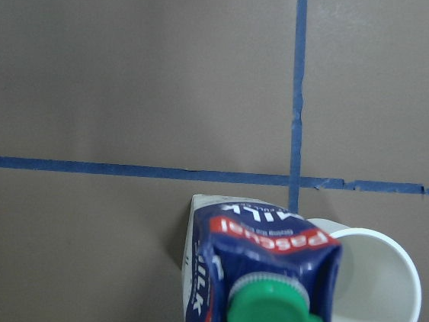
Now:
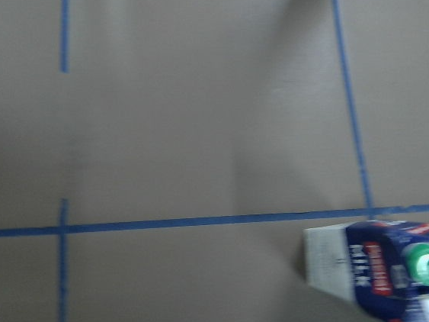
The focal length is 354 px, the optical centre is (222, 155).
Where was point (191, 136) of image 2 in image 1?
[3, 36]
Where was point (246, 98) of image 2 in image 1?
out of view
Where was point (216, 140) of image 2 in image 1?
[38, 48]
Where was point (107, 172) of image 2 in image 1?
out of view
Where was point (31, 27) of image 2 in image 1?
out of view
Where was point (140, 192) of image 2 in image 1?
out of view
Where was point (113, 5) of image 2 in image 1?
out of view
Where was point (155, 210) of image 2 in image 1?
out of view
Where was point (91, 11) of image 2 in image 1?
out of view
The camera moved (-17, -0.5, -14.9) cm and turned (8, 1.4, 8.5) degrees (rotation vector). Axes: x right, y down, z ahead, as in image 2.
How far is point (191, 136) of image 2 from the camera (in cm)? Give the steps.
Match in image 1: (3, 36)
Lens distortion: small
Without the rotation = (3, 36) rotated by (-8, -1.4, -8.5) degrees = (-14, 121)
Parallax in x = -14 - 191 = -205 px
Pixels from centre = -14 - 222 = -236 px
Depth = (focal length * move right - pixels from centre * move ahead) / parallax = (354 * (-17) - (-236) * (-14.9)) / (-205) = (-6018 - 3516.4) / (-205) = -9534.4 / (-205) = 46.5 cm
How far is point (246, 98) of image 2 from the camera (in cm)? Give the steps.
Match in image 1: out of view, so can't triangulate
Depth ≈ 48.1 cm
